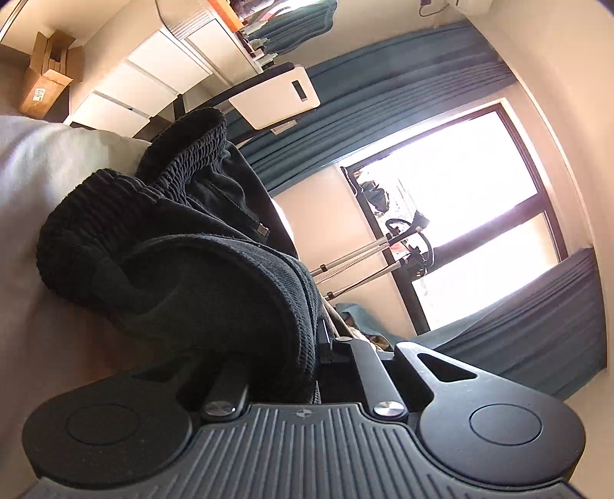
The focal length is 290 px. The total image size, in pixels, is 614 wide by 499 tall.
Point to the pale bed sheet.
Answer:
[34, 184]

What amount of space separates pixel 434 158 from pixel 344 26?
109.4cm

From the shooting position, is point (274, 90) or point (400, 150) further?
point (400, 150)

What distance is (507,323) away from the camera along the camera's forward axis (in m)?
1.493

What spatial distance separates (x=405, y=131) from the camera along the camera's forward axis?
166.3cm

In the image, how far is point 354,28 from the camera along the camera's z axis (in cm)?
136.5

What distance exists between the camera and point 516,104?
1454mm

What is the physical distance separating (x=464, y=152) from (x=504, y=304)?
109.5 centimetres

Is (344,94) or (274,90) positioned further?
(344,94)

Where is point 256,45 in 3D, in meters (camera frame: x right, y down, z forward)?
(-0.253, -1.153, 1.250)

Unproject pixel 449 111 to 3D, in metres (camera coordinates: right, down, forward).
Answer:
(0.960, -0.956, 1.536)

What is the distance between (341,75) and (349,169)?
0.664 m

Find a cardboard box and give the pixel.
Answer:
(45, 80)

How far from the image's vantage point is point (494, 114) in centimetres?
166.1

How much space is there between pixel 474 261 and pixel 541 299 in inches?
22.96

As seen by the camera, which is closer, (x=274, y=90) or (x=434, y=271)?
(x=274, y=90)

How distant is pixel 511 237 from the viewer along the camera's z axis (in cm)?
167.3

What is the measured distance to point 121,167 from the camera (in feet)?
0.718

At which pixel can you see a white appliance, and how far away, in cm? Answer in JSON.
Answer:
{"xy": [276, 95], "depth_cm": 109.2}

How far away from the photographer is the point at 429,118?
1576 millimetres
